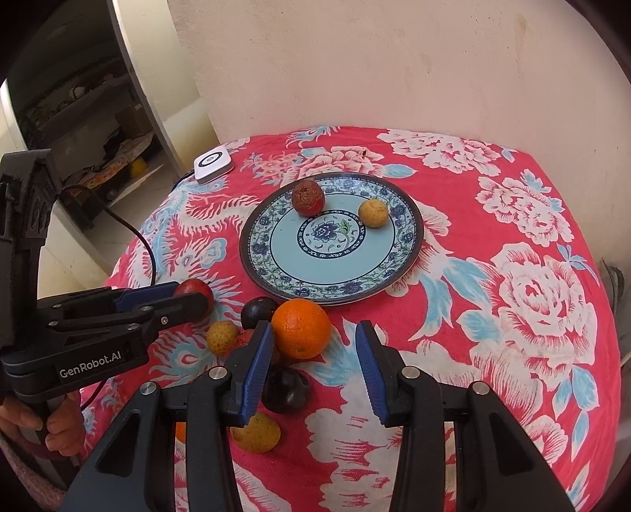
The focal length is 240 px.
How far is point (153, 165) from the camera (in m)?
2.099
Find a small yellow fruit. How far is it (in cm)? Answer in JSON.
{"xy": [259, 436], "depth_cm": 10.0}
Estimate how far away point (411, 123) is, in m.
0.294
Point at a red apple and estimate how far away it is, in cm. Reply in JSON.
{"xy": [193, 285], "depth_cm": 16.2}
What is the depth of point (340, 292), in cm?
15.8
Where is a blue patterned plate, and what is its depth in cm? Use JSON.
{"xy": [325, 258], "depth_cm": 18.3}
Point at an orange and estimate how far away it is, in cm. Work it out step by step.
Pixel: (301, 324)
Edges: (296, 298), (308, 358)
Span in pixels = sqrt((308 - 296)**2 + (358 - 298)**2) = 61 px
Actual span ~ 3.4 cm
Distance = focal length * actual span / span in pixels = 240 * 3.4 / 61 = 13.4 cm
